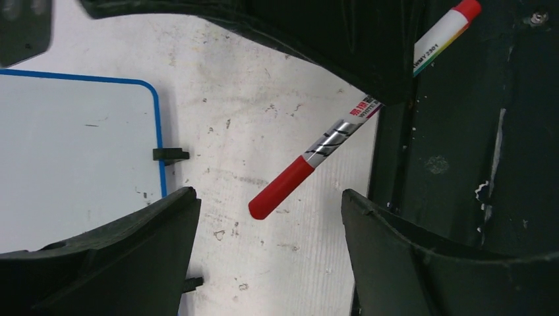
- I'd like the distance from the camera to the whiteboard at pixel (72, 151). Roughly is fine.
- 28 centimeters
- Given 30 centimeters, is the red cap at pixel (281, 186) nearer the camera than that? Write 1 for yes and 0 for no.
- 1
- Which is the far one, the surface at (302, 43) or the surface at (293, 207)?
- the surface at (293, 207)
- From where the camera stands, is the surface at (200, 174) or the surface at (325, 227) closer?
- the surface at (325, 227)
- Quick one: depth of the surface at (249, 231)? Roughly is fine.
- 30 centimeters
